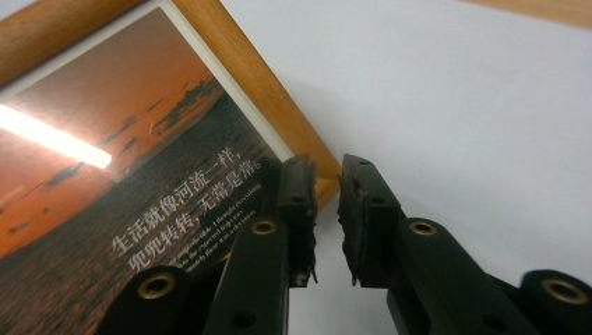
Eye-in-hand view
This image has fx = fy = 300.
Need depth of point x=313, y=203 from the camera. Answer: Somewhere near 8.2 centimetres.
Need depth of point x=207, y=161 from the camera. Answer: Somewhere near 12.7 centimetres.
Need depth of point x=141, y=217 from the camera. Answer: Somewhere near 11.8 centimetres.
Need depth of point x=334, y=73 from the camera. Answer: Somewhere near 20.0 centimetres.
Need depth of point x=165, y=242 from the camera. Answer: Somewhere near 11.0 centimetres.
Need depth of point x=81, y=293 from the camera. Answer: Somewhere near 11.0 centimetres.
